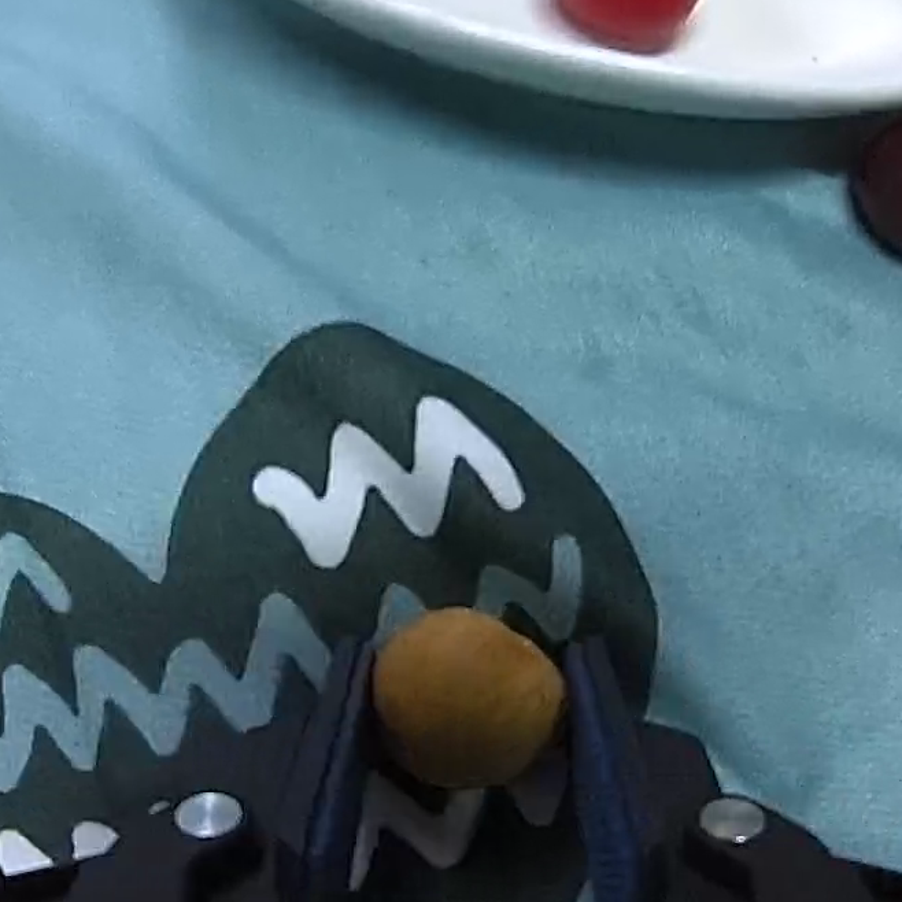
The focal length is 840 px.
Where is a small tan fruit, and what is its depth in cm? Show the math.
Position in the image: (469, 703)
Edges: (381, 648), (539, 755)
Apparent size = sqrt((539 - 381)^2 + (755 - 648)^2) = 191 px
Physical size: about 2.6 cm
Depth = focal length * physical size / apparent size = 840 * 2.6 / 191 = 11.4 cm
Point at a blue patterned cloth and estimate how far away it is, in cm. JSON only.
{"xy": [73, 332], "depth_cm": 13.9}
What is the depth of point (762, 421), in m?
0.143
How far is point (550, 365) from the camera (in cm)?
14.3
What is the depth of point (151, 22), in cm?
16.7
